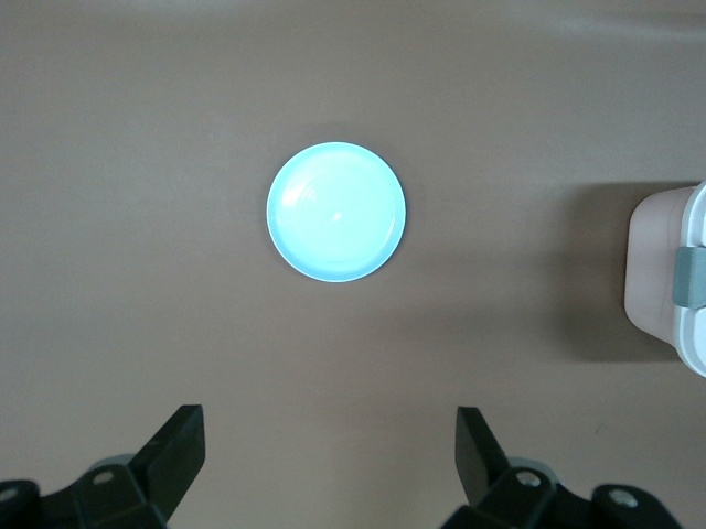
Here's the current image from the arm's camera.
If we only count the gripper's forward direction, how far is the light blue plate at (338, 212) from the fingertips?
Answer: Approx. 42.9 cm
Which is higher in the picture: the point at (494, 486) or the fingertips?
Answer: The fingertips
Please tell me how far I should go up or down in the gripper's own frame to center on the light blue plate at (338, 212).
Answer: 10.3 cm up
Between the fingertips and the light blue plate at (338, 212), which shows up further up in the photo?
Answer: The light blue plate at (338, 212)
